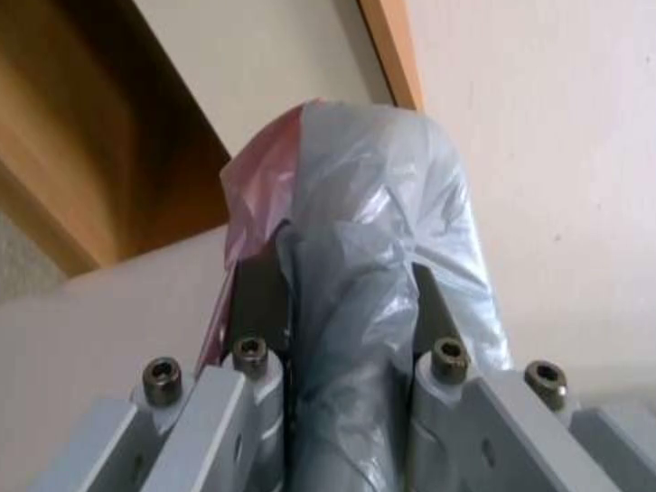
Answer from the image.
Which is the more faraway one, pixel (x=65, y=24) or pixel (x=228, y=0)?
Pixel (x=65, y=24)
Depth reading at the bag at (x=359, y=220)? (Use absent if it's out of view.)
11.5 cm
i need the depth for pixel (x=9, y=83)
42.8 cm
